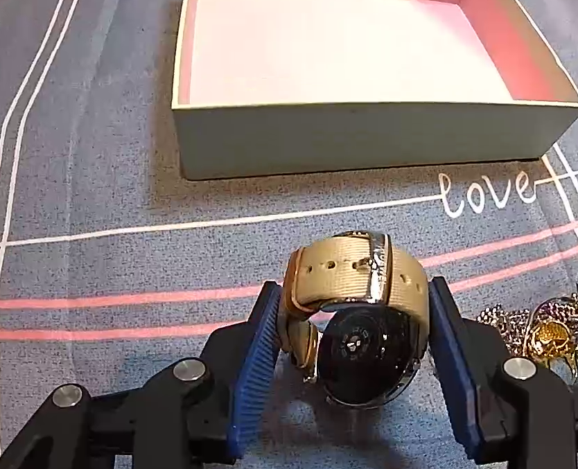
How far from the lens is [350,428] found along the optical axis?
0.149 metres

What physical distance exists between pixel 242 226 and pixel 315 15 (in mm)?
156

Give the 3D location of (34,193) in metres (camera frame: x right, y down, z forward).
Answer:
(-0.130, -0.016, 0.188)

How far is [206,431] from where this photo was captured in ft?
0.237

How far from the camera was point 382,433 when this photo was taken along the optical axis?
0.486 feet

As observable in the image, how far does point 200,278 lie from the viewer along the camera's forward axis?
175 millimetres

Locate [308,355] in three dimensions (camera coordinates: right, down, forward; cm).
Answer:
(0.5, 3.7, 12.6)

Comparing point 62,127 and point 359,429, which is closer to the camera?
point 359,429

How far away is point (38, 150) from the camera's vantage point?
0.197 meters

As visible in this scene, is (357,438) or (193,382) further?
(357,438)

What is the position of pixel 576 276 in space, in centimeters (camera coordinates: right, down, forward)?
(14.8, 2.7, 18.5)

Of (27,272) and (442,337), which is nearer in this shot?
(442,337)

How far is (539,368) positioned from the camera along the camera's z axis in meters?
0.073

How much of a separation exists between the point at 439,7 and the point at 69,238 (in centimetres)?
28.6

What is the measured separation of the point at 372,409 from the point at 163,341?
8.5 cm

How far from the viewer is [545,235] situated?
19.6cm

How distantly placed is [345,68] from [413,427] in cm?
19.1

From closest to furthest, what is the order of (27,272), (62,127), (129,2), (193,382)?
(193,382), (27,272), (62,127), (129,2)

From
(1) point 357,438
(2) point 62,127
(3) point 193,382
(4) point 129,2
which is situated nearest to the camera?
(3) point 193,382

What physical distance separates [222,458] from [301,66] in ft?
0.684

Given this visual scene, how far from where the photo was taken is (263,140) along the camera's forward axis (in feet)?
0.561

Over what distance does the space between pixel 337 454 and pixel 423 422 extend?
0.036m

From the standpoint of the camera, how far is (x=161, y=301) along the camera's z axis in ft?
0.555
